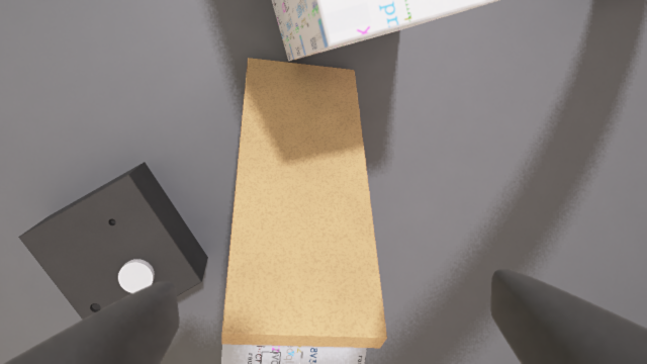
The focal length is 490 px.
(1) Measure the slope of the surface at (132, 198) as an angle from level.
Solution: roughly 0 degrees
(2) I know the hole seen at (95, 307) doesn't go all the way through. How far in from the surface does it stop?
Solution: roughly 0.4 centimetres
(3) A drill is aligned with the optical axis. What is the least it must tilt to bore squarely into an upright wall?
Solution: roughly 75 degrees
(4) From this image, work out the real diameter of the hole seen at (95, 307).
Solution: roughly 0.7 centimetres
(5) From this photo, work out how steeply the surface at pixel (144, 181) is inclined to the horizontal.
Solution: roughly 90 degrees
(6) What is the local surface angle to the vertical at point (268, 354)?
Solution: roughly 90 degrees
